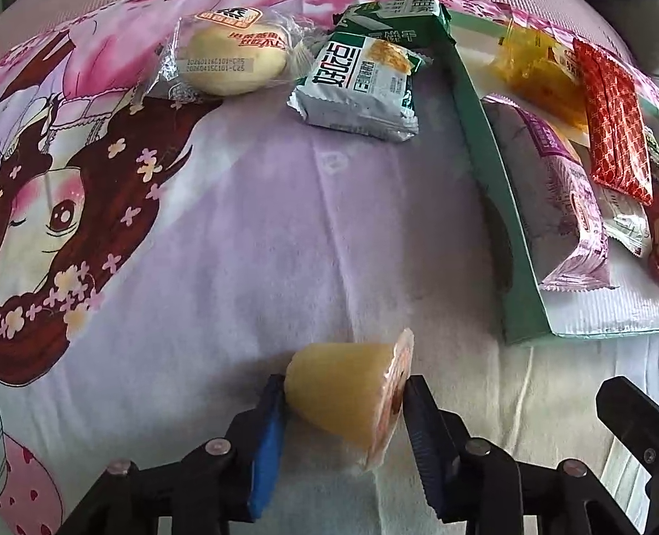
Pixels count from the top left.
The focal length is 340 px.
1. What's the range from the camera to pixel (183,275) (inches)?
5.2
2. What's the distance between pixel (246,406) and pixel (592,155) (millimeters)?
217
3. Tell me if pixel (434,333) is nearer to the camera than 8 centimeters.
No
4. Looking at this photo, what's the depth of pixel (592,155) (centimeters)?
14.0
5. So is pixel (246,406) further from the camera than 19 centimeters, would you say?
No
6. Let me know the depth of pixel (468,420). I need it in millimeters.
117
